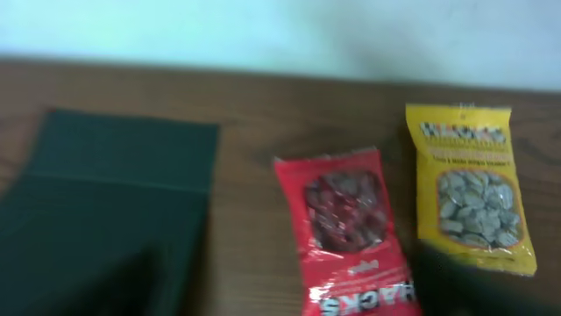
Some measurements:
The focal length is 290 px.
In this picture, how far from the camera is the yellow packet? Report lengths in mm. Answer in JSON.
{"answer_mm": 272}
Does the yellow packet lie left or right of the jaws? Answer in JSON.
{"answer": "right"}
